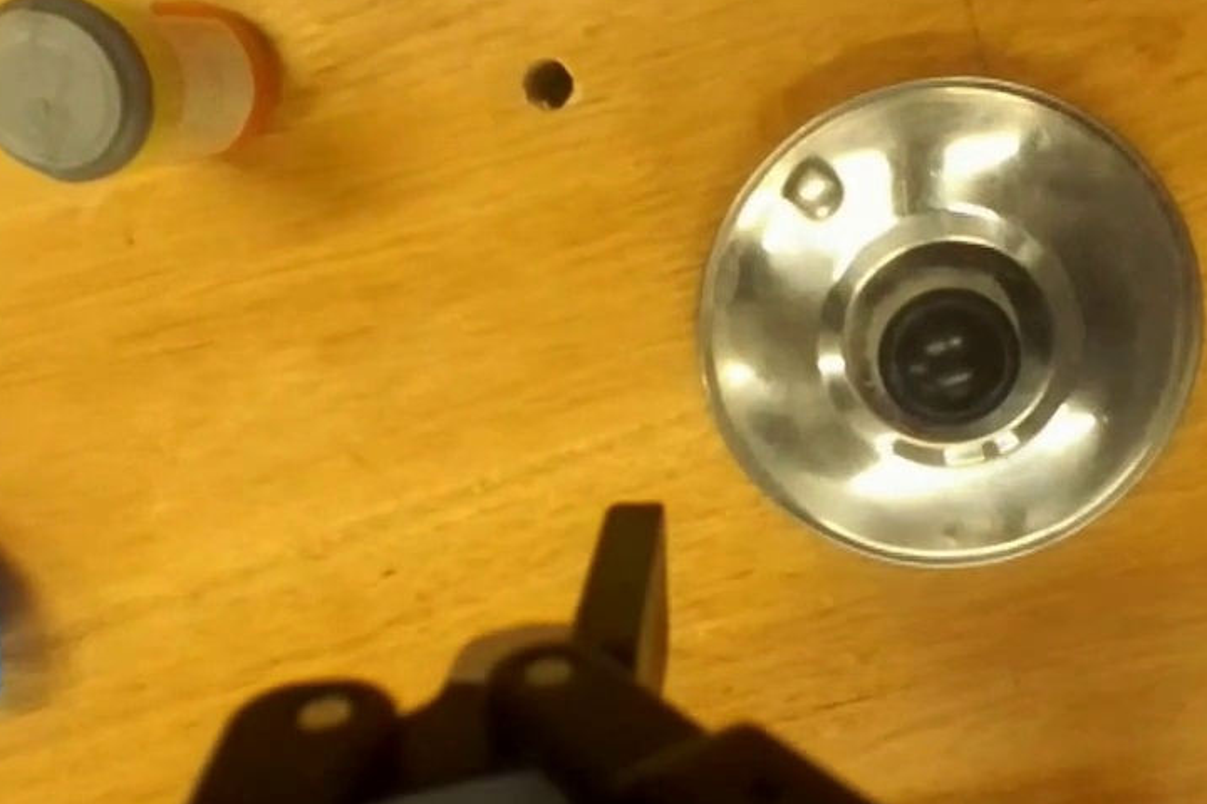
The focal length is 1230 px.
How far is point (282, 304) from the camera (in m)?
0.252
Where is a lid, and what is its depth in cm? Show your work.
Location: (947, 496)
Endpoints: (732, 202), (1168, 443)
Size in pixels = sqrt((1168 - 732)**2 + (443 - 202)**2) = 498 px
Physical size ~ 9.5 cm
Depth = focal length * physical size / size in pixels = 1230 * 9.5 / 498 = 23.5 cm
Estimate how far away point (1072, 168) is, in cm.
22.2
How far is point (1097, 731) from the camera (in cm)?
26.6
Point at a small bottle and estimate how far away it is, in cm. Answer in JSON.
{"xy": [54, 84], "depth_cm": 18.8}
